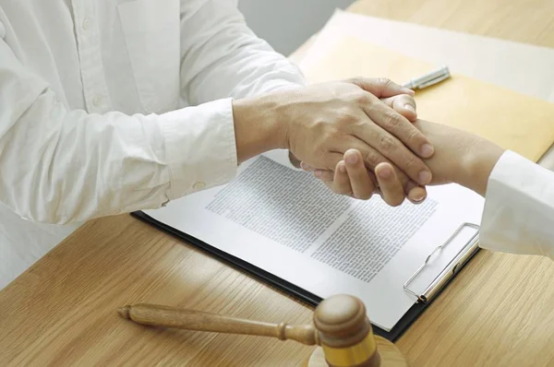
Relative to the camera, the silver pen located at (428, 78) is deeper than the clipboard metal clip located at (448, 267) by 267 millimeters.
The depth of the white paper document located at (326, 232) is 1209 millimeters.
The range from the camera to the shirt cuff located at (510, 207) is 1128 millimeters.
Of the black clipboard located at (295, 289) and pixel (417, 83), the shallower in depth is the black clipboard located at (295, 289).
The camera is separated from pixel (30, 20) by 1236 millimeters.
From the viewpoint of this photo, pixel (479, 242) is 1141 millimeters away.
